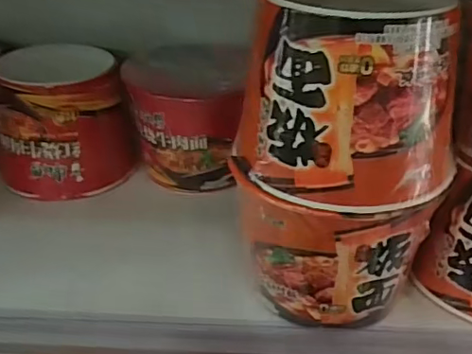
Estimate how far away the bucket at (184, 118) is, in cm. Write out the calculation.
Opposite edges: (184, 45), (184, 191)
Physical size ≈ 13.8 cm
Apparent size = 191 − 45 = 146 px
Focal length ≈ 560 px
Depth = focal length × physical size / apparent size = 560 × 13.8 / 146 = 52.9 cm
